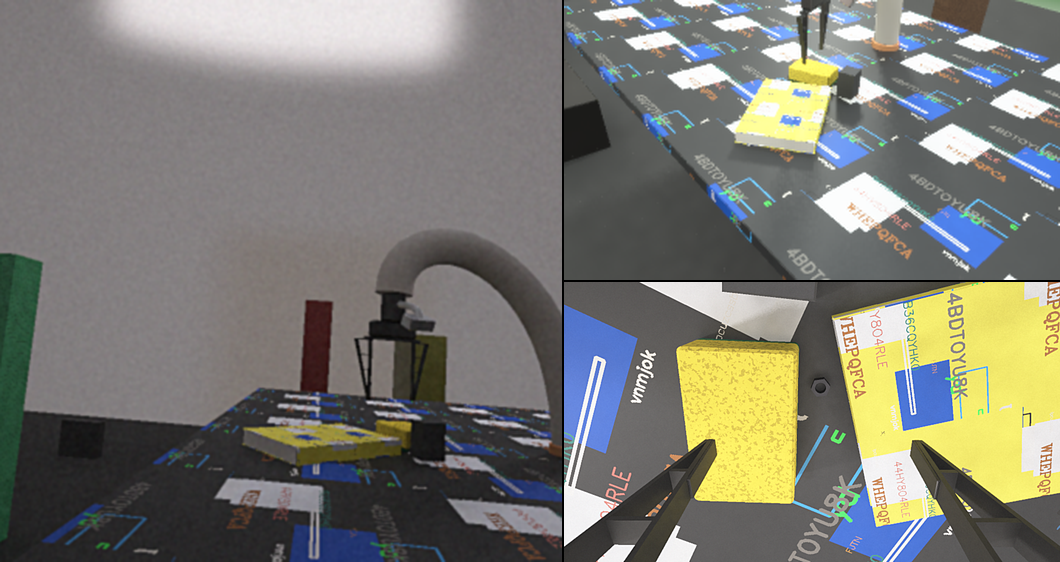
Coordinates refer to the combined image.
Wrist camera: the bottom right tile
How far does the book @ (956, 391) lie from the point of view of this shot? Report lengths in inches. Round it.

Around 8 inches.

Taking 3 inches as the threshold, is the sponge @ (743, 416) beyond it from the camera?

Yes.

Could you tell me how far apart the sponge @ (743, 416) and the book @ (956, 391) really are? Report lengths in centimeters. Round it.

Around 14 centimeters.

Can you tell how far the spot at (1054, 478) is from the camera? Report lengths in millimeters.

Around 240 millimeters.

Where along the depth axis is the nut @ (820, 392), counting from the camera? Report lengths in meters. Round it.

Around 0.24 meters.

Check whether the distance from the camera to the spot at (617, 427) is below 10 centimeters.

No.

